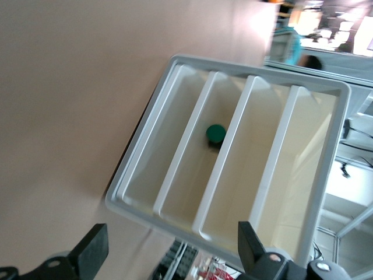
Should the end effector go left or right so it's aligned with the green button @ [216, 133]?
right
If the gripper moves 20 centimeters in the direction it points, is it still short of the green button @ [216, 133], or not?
yes
